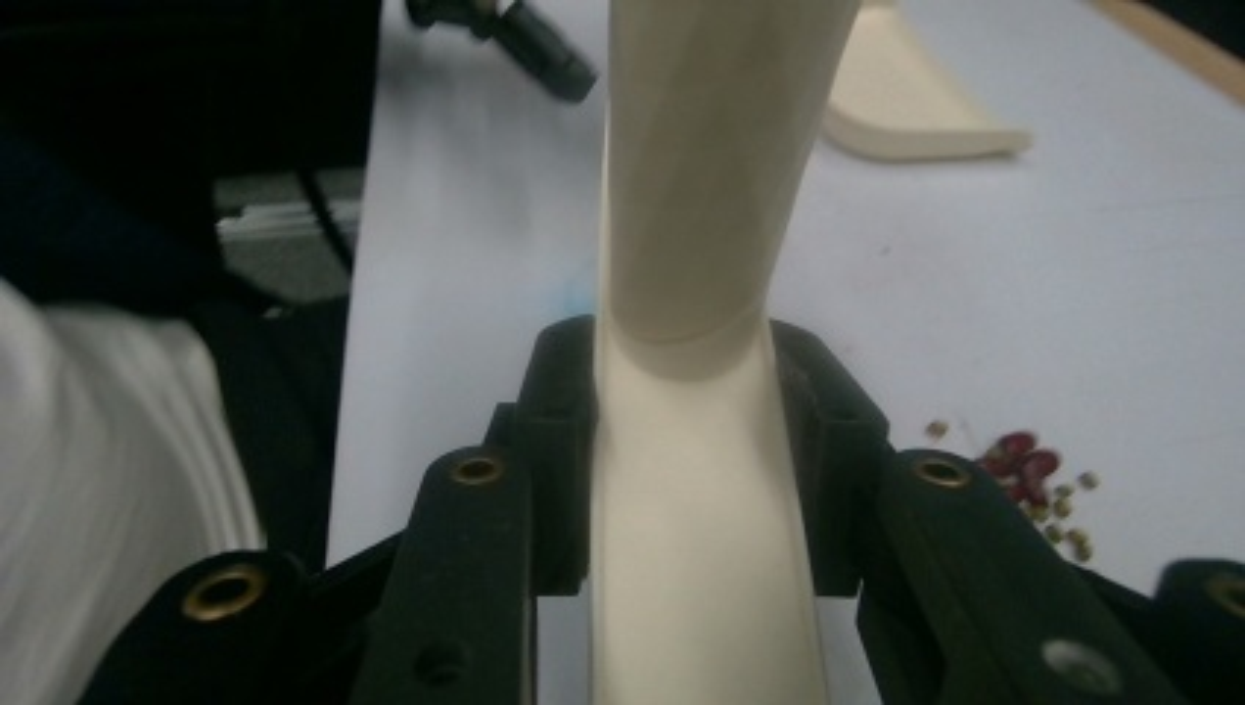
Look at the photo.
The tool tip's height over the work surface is 0.087 m.
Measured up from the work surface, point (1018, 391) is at 0.000 m.
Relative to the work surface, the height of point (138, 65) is 0.015 m.
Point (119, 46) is 0.026 m above the work surface.
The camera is 0.179 m above the work surface.
